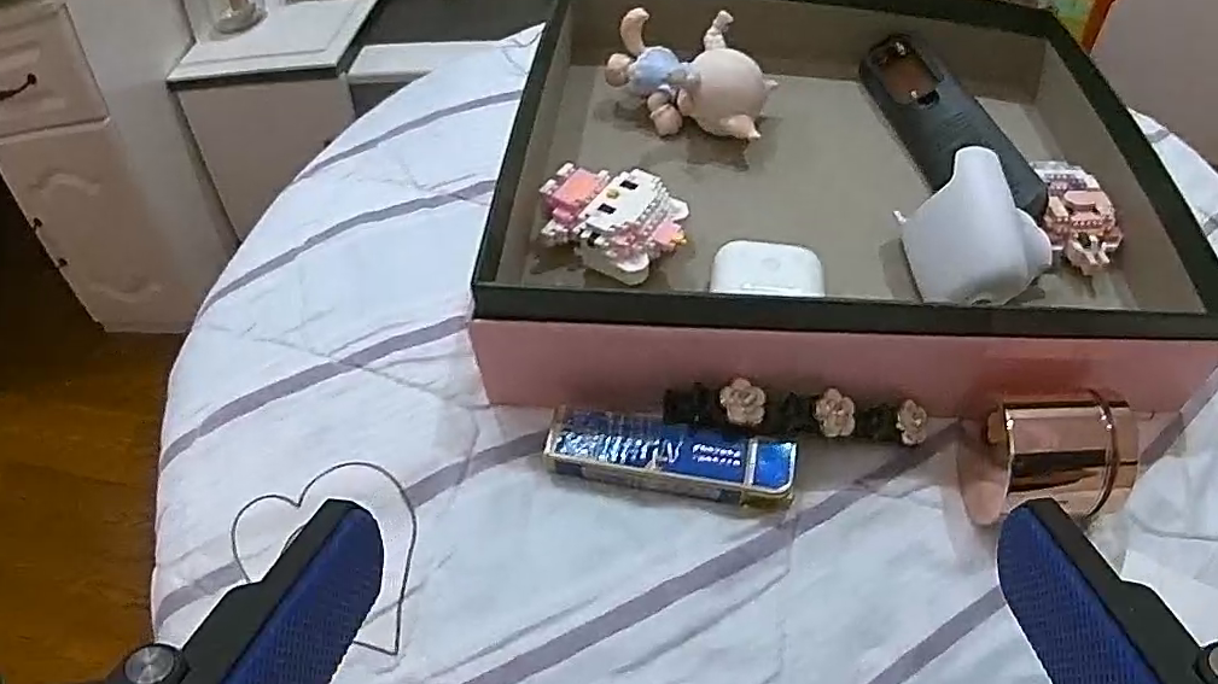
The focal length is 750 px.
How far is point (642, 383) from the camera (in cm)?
24.0
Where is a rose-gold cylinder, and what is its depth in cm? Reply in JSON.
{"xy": [1059, 457], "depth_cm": 20.8}
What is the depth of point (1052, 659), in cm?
8.6
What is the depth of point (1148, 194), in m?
0.288
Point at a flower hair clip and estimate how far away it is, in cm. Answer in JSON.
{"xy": [793, 411], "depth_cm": 23.5}
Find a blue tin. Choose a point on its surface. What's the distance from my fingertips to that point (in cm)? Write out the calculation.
Where the fingertips would meet: pixel (681, 485), depth ≈ 13.1 cm
Blue tin: pixel (672, 457), depth ≈ 22.9 cm
Ahead = object depth - fingertip depth = 22.9 - 13.1 = 9.8 cm
Right of the fingertips ≈ -0.3 cm
Down from the fingertips ≈ 1.7 cm
Distance = √(ahead² + right² + down²) = √(9.8² + (-0.3)² + 1.7²) = 10.0 cm
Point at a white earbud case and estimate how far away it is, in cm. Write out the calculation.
Pixel: (765, 270)
Edges: (712, 266), (822, 271)
Span in pixels = √((822 - 712)² + (271 - 266)²) = 110 px
True span ≈ 4.1 cm
Distance from the camera = focal length · true span / span in pixels = 750 · 4.1 / 110 = 28.0 cm
